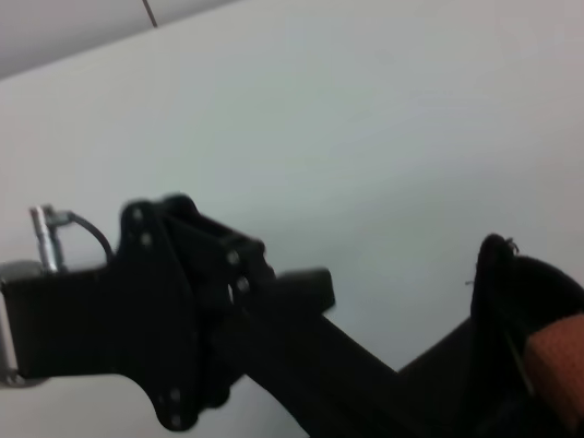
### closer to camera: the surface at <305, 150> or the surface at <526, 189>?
The closer one is the surface at <526, 189>.

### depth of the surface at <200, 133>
The surface at <200, 133> sits about 0.577 metres away.

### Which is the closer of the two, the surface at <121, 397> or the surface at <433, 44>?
The surface at <121, 397> is the nearer one.

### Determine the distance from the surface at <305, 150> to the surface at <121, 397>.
It comes to 0.235 metres.

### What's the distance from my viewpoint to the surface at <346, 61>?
The depth is 0.599 metres.

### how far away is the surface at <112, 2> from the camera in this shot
Close to 0.673 metres.

